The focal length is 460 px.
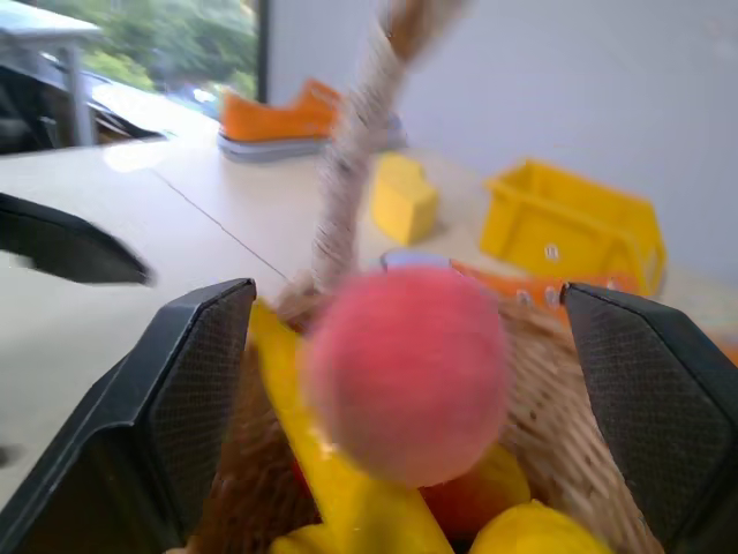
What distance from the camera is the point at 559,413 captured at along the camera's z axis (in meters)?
0.22

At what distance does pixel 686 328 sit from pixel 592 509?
15.5 cm

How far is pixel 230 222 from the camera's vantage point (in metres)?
0.48

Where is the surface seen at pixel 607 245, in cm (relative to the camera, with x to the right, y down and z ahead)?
(21.9, -2.8, 40.4)

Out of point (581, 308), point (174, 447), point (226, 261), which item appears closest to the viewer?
point (174, 447)

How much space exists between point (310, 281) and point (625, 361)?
0.493 ft

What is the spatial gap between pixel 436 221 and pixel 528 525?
0.44 metres

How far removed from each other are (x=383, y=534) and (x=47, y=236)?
159 millimetres

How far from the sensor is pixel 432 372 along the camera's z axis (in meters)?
0.12

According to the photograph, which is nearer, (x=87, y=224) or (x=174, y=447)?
(x=174, y=447)

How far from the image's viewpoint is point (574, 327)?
0.323ft

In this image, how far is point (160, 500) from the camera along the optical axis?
6.2cm

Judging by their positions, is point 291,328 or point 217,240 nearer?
point 291,328

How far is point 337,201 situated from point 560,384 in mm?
135

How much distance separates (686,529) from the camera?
0.06 m

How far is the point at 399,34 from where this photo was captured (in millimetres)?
147

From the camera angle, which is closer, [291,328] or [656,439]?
[656,439]

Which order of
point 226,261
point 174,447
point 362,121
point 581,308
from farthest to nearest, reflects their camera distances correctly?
point 226,261
point 362,121
point 581,308
point 174,447

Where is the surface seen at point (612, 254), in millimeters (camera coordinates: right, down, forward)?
(224, -20, 405)

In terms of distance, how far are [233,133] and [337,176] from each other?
451 mm

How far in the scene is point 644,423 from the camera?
7.2cm

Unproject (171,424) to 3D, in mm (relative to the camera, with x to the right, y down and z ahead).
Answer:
(-26, 20, 62)

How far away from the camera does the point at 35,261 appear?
0.17m
